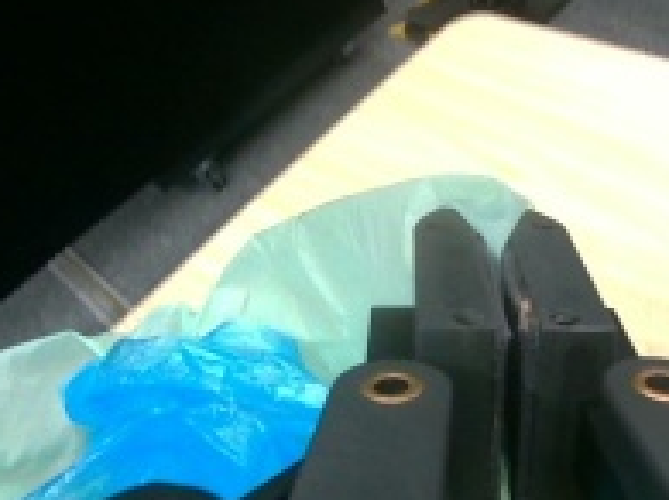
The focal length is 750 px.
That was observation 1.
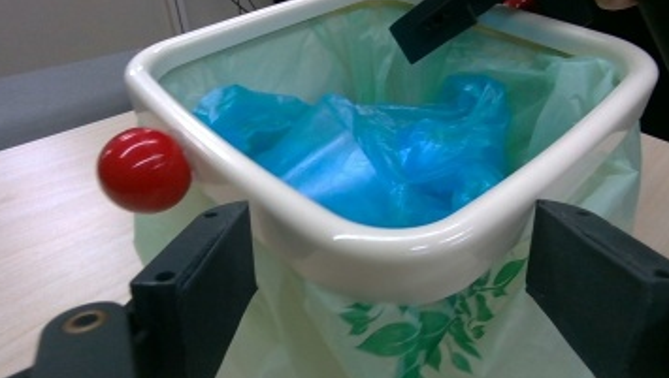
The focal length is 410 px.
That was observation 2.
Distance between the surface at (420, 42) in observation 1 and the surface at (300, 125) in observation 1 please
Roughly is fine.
1 foot

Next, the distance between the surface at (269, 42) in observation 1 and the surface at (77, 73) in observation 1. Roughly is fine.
1 foot

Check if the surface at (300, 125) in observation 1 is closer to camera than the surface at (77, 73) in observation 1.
No

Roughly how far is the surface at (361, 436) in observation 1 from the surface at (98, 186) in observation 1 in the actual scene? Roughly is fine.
4 feet

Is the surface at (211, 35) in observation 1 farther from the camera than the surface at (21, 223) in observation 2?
Yes

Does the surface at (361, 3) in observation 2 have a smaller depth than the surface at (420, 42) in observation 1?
Yes

